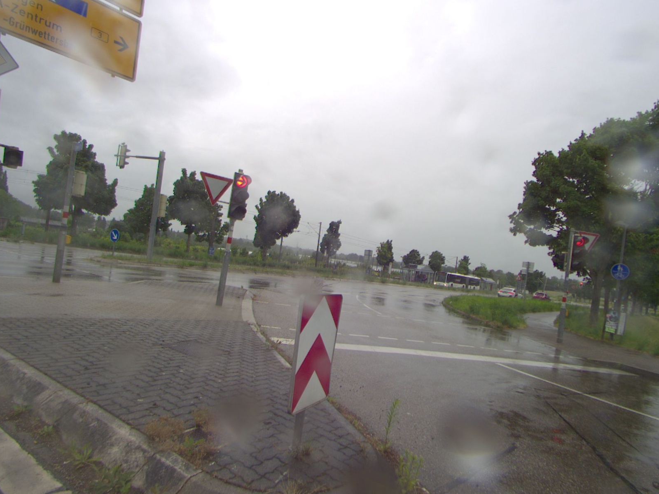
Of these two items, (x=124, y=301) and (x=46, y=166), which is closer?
(x=124, y=301)

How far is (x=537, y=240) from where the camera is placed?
20224 millimetres

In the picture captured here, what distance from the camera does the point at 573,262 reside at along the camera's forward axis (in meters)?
12.9

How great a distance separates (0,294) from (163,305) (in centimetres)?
286

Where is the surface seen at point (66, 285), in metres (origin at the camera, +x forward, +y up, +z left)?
(10.30, -0.92, 6.56)

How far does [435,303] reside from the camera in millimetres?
23754

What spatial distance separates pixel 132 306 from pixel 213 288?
4.63 m

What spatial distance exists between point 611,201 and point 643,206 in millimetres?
1143

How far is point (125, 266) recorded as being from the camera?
1936cm

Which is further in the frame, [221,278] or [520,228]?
[520,228]

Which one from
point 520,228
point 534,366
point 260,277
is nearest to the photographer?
point 534,366

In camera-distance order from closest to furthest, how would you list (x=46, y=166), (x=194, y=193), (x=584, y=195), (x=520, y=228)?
(x=584, y=195) → (x=520, y=228) → (x=46, y=166) → (x=194, y=193)

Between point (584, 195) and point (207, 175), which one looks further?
point (584, 195)

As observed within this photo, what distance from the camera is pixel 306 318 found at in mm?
10793

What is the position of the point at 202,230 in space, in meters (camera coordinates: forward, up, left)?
(62.46, 2.41, 19.26)

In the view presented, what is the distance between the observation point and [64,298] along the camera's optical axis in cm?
822

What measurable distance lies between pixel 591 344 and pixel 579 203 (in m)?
5.72

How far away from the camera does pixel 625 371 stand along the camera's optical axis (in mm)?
9865

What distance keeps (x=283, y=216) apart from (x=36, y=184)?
2414cm

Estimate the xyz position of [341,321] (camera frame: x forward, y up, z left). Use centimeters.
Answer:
(1103, -197, -32)

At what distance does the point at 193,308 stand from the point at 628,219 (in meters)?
19.8

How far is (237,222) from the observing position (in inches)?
402

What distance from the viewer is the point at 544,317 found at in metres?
24.3
